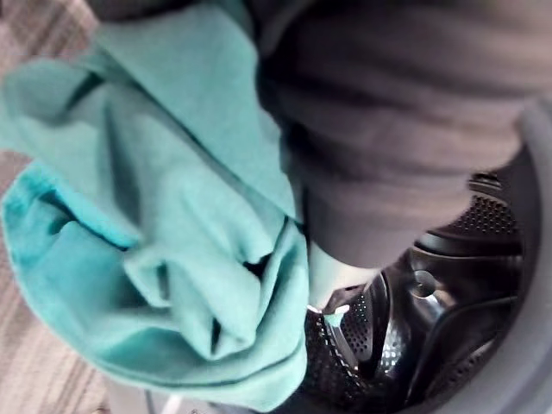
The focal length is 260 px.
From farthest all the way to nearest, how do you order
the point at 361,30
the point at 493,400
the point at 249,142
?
the point at 493,400, the point at 249,142, the point at 361,30

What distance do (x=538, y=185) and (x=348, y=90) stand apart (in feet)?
0.304

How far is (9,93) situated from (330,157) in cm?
7.6

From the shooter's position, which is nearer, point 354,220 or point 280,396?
point 354,220

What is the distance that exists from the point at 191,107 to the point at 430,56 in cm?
5.1

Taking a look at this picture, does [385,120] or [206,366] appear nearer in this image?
[385,120]

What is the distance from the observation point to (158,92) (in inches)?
2.43

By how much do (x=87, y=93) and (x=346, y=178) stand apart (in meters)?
0.064

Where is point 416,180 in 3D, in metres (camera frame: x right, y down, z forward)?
(0.029, -0.008, 0.058)

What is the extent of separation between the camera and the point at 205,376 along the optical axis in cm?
7.5

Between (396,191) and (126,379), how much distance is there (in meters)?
0.094

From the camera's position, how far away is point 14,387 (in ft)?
1.512

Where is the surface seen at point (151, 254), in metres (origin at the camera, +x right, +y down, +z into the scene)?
(-0.031, 0.010, 0.063)

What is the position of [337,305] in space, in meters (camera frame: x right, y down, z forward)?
(0.022, 0.036, 0.103)

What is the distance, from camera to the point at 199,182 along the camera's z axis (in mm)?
63

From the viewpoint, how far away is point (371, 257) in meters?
0.074

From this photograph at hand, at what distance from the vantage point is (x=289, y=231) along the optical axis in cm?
7.4

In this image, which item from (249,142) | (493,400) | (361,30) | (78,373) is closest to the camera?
(361,30)

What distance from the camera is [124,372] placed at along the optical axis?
0.258 feet

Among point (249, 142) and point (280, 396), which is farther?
point (280, 396)

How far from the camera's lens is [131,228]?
0.065m

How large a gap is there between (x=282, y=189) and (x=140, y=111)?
38mm

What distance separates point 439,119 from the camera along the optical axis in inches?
1.95
